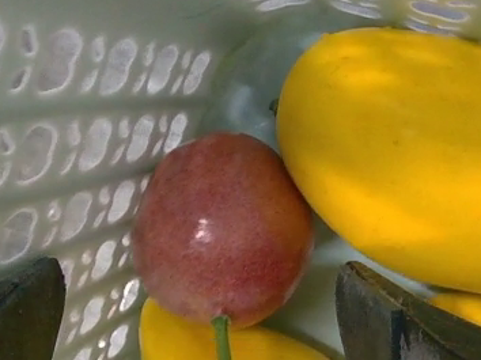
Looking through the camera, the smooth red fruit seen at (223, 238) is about 15cm away.
